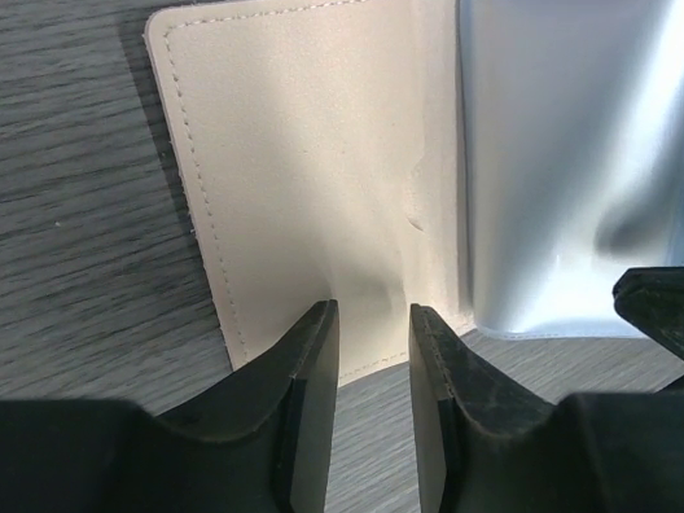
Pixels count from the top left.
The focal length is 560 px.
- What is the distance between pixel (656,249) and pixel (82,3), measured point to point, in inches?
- 6.1 in.
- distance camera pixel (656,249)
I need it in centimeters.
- 15.5 cm.
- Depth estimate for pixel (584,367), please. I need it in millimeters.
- 221 mm.
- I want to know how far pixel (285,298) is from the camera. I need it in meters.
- 0.146 m.
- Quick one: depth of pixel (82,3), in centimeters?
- 10.7 cm.
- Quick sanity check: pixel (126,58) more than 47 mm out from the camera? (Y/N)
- Y.
